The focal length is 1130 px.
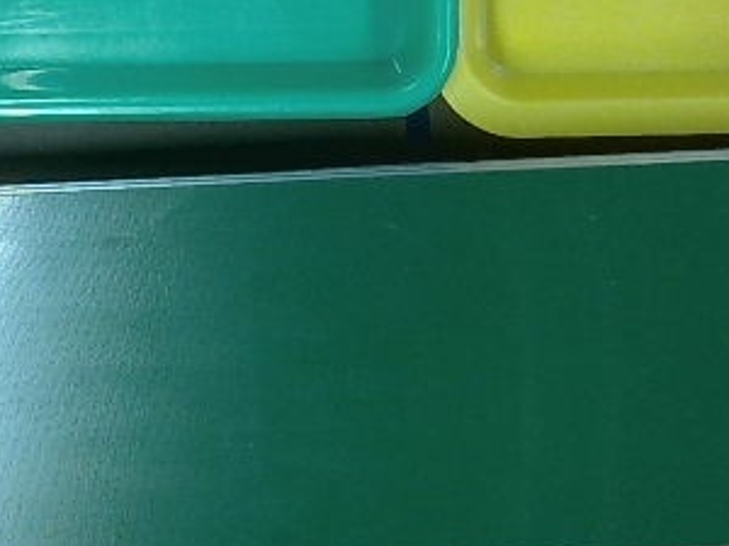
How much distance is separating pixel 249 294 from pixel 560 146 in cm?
14.4

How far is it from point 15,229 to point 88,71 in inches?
3.21

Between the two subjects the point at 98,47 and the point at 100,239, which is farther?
the point at 98,47

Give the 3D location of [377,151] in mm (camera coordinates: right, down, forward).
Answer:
(6, -51, 471)

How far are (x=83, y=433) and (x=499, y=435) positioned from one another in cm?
15.7

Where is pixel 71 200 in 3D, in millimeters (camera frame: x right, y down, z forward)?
(-106, -27, 411)

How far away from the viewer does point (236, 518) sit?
434mm

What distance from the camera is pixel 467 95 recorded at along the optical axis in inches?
17.17

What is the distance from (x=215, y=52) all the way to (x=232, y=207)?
0.08 meters

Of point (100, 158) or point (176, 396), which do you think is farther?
point (100, 158)

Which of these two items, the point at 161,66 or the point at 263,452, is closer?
the point at 263,452

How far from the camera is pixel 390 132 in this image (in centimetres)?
46.9

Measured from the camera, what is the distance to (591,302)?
415 mm

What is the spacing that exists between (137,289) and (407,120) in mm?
133

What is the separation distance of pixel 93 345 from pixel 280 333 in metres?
0.07

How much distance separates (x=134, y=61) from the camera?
0.46m

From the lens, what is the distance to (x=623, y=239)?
16.14 inches

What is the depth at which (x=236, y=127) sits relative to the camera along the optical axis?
46.9 cm

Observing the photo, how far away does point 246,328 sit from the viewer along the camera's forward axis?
0.42 meters

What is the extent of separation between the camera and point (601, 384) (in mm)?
421

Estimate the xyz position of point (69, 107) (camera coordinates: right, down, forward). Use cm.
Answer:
(-11.5, -6.5, 44.1)
